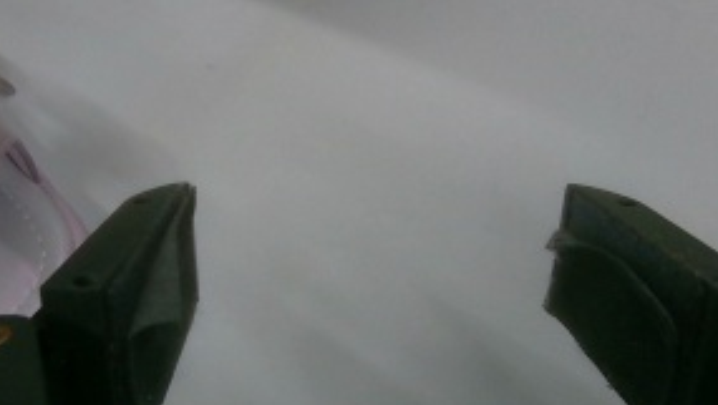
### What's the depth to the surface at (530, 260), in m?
0.142 metres

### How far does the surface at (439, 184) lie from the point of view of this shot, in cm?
15.5 centimetres

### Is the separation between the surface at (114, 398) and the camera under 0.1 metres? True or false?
true

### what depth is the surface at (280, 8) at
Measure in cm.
19.9 centimetres

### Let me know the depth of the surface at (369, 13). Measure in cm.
19.7 centimetres

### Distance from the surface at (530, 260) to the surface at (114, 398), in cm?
10.6 centimetres

